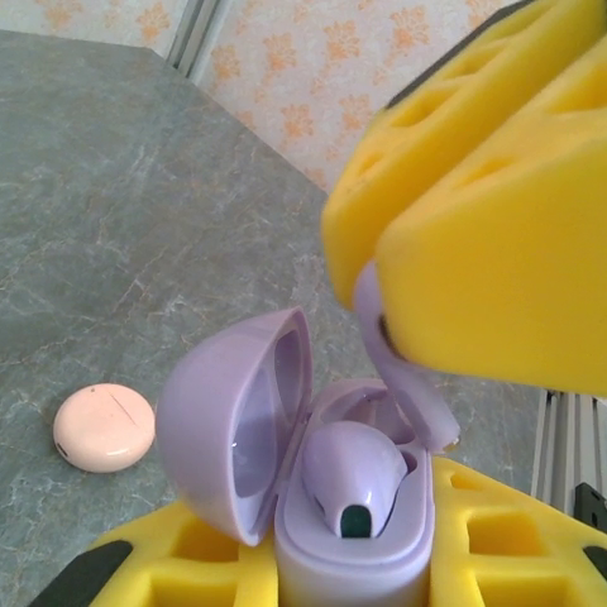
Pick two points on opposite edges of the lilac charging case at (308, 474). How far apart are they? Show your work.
Actual size ≈ 3.3 cm
Opposite edges: (215, 526), (442, 402)
Apparent size = sqrt((442 - 215)^2 + (526 - 402)^2) = 259 px
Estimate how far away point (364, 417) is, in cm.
9.0
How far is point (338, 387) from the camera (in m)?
0.093
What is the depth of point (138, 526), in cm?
6.6
